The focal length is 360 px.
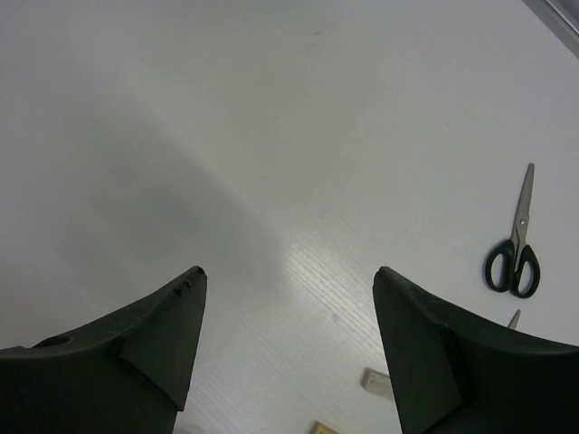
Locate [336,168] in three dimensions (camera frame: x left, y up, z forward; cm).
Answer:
(-4.7, 5.6, 39.1)

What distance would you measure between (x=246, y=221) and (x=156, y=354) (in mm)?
286

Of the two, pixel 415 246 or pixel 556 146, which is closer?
pixel 415 246

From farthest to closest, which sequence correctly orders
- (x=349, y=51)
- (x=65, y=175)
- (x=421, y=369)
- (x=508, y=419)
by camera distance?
1. (x=349, y=51)
2. (x=65, y=175)
3. (x=421, y=369)
4. (x=508, y=419)

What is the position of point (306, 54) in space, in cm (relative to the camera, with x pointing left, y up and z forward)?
(-1.4, 18.4, 39.5)

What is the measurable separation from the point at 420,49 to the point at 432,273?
25.9 centimetres

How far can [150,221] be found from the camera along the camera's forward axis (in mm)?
367

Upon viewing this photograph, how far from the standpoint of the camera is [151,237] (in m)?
0.366

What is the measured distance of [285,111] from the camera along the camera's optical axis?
0.388 m

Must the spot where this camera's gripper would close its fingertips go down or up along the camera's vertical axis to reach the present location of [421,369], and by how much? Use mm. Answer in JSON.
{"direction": "down", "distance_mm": 17}

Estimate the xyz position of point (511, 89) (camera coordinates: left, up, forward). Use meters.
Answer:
(-0.259, 0.154, 0.419)

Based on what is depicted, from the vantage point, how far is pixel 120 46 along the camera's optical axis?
1.226 ft

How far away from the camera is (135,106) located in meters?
0.372

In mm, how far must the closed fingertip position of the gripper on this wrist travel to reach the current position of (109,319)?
74

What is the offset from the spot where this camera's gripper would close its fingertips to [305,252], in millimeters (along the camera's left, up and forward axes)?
(-14, -12, 233)

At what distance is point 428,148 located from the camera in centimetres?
40.4

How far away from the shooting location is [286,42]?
39.3cm

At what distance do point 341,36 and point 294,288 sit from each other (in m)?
0.287

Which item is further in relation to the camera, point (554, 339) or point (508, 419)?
point (554, 339)

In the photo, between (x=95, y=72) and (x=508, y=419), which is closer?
(x=508, y=419)

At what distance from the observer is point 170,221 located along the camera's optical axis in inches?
14.51

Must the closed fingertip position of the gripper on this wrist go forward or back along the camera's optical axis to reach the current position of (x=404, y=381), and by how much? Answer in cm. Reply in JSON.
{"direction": "back", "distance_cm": 4.0}

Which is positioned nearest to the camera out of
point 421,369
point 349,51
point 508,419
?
point 508,419

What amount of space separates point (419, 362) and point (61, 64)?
435 millimetres

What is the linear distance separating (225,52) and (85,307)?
0.304m

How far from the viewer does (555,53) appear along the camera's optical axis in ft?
1.404

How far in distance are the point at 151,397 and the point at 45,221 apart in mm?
344
